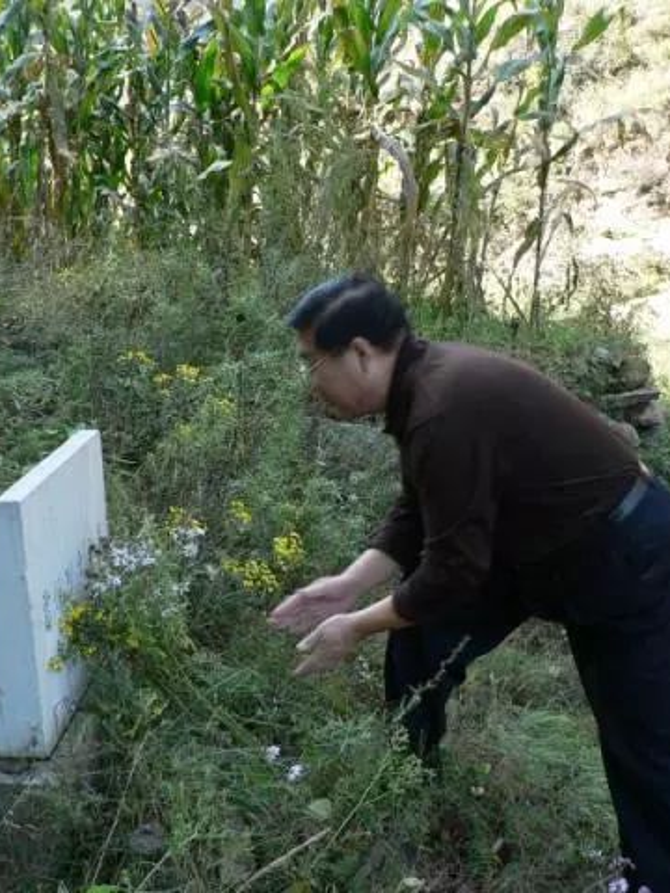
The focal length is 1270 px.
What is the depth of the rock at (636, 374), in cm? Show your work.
Opposite edges: (616, 373), (652, 373)
Real size ≈ 19.7 cm
Size in pixels = 652 − 616 = 36 px
Depth = focal length × real size ÷ size in pixels = 1270 × 19.7 ÷ 36 = 695.0 cm
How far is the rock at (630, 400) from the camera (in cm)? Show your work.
Opposite edges: (602, 404), (660, 394)
Real size ≈ 31.7 cm
Size in pixels = √((660 − 602)² + (404 − 394)²) = 59 px
Depth = focal length × real size ÷ size in pixels = 1270 × 31.7 ÷ 59 = 682.4 cm
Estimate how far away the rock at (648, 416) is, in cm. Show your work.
Opposite edges: (627, 420), (664, 420)
Real size ≈ 20.4 cm
Size in pixels = 664 − 627 = 37 px
Depth = focal length × real size ÷ size in pixels = 1270 × 20.4 ÷ 37 = 700.2 cm
